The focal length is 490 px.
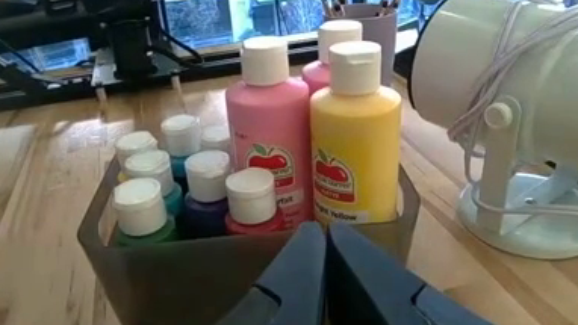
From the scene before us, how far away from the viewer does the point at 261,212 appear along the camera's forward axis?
0.876ft

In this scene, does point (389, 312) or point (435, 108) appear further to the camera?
point (435, 108)

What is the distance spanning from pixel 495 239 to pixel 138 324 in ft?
0.81

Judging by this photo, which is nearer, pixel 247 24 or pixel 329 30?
pixel 329 30

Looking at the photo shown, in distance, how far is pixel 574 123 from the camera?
28.9 cm

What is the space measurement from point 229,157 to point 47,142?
0.34 m

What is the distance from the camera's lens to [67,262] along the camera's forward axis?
367 mm

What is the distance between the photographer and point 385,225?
10.68 inches

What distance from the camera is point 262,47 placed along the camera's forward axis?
267 mm

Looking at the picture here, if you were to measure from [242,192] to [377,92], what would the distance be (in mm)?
88

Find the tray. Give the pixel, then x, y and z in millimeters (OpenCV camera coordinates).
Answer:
(242,268), at (-25, 58, 269)

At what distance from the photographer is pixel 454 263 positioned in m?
0.34

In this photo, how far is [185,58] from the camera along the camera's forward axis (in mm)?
746

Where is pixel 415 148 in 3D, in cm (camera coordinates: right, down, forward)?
(12.5, -1.4, 48.7)

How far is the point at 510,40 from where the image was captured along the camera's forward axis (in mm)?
304

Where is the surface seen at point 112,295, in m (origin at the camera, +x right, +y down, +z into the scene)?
(-0.100, 0.075, 0.277)

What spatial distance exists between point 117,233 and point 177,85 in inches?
17.17

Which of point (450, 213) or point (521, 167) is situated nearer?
point (521, 167)
